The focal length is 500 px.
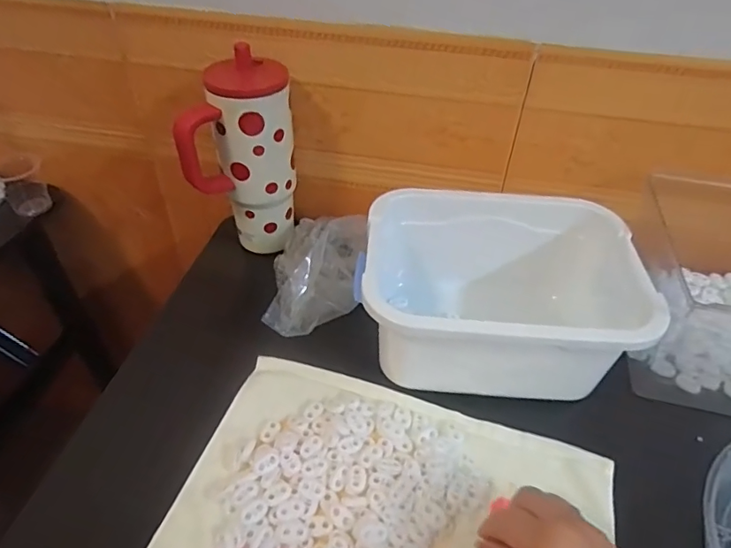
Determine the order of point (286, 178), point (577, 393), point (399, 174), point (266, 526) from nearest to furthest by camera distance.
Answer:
point (266, 526)
point (577, 393)
point (286, 178)
point (399, 174)

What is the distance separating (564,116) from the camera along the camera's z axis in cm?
53.0

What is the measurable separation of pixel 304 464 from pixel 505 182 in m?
0.39

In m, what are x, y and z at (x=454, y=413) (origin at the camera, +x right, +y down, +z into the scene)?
(0.084, 0.130, 0.465)

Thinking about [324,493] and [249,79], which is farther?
[249,79]

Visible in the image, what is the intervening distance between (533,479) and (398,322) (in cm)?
17.7

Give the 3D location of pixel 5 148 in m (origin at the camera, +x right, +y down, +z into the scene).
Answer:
(-0.571, -0.199, 0.787)

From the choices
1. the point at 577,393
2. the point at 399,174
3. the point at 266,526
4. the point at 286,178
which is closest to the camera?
the point at 266,526

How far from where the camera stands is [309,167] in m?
0.64

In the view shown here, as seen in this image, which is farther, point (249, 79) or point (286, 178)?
point (286, 178)

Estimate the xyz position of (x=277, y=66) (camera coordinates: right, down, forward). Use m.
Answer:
(-0.092, -0.216, 0.517)

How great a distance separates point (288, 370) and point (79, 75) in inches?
18.14

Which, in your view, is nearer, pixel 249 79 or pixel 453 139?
pixel 249 79

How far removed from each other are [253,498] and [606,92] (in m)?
0.51

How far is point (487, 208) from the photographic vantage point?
52.6 centimetres

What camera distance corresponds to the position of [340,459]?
421 millimetres

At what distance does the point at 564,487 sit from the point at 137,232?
71.2cm

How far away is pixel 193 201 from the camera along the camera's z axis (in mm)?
728

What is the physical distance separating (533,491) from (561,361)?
15.4cm

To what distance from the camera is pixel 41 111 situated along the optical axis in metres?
0.70

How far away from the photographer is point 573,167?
1.862 feet

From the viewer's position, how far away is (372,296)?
1.382 feet

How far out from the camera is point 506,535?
325 millimetres
